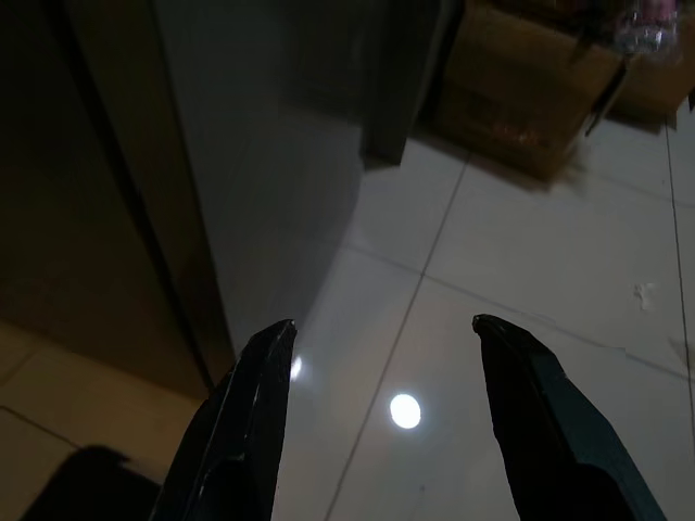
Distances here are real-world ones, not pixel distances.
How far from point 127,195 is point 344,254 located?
0.654 m

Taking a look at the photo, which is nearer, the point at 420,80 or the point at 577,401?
the point at 577,401

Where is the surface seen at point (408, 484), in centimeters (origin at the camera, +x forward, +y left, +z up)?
(69.5, -9.7, -36.5)

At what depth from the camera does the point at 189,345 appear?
51.1 centimetres

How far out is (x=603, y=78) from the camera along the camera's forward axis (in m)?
0.915

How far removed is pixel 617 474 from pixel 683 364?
104.2 cm

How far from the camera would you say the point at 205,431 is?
7.3 centimetres

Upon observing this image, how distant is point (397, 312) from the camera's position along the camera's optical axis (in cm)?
87.6

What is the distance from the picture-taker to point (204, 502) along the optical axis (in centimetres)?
6.4

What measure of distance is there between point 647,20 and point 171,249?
3.550 feet

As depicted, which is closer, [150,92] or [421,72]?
[150,92]

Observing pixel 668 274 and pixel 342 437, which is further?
pixel 668 274

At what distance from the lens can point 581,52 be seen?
2.963 feet

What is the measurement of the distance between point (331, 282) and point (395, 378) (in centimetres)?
22.9

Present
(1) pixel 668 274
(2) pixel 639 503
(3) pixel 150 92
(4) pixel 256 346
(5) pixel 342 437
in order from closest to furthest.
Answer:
1. (2) pixel 639 503
2. (4) pixel 256 346
3. (3) pixel 150 92
4. (5) pixel 342 437
5. (1) pixel 668 274

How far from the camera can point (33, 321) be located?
2.459 ft

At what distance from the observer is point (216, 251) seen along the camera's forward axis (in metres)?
0.344

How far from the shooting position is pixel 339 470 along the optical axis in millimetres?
696

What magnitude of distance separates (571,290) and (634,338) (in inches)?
5.86

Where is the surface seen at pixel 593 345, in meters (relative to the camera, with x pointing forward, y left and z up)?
(0.873, -0.490, -0.181)

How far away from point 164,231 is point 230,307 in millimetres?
112

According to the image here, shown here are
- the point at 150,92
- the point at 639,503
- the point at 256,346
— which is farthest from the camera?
the point at 150,92

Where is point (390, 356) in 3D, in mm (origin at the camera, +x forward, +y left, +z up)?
(822, -80, -190)
